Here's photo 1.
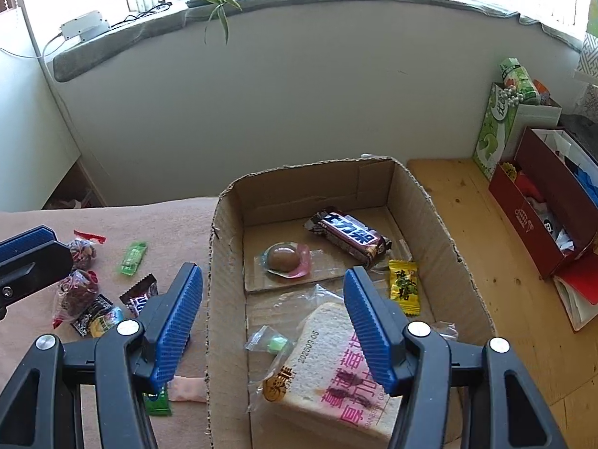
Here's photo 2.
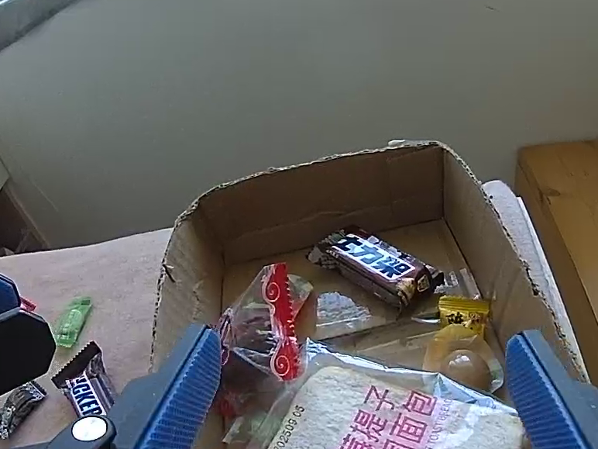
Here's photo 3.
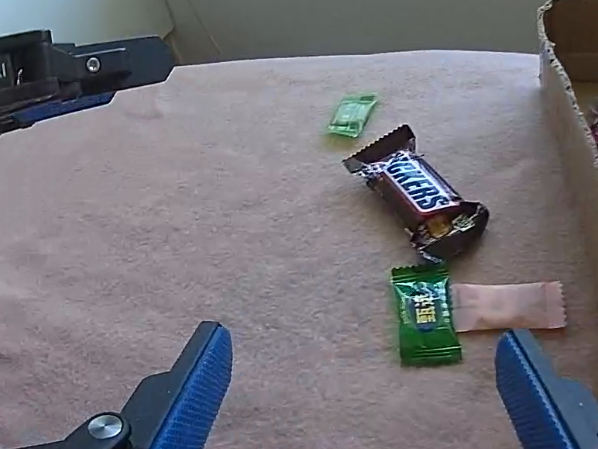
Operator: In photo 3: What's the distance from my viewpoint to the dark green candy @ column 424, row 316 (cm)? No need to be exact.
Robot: It's about 19 cm away.
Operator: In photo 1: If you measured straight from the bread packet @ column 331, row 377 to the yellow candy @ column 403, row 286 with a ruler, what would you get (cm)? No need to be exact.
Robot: They're about 10 cm apart.
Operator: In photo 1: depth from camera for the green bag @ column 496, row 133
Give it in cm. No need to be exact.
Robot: 57 cm from the camera.
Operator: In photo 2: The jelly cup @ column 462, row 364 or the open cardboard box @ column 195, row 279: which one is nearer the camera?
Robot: The jelly cup is closer.
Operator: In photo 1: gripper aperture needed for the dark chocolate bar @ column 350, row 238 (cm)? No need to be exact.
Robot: Around 3 cm, I'd say.
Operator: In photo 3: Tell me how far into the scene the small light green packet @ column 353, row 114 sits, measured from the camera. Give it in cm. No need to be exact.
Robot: Its depth is about 30 cm.
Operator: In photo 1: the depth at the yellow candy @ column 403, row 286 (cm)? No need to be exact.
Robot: 22 cm from the camera.
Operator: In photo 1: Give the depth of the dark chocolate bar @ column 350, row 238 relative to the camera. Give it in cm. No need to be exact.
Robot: It's about 24 cm away.
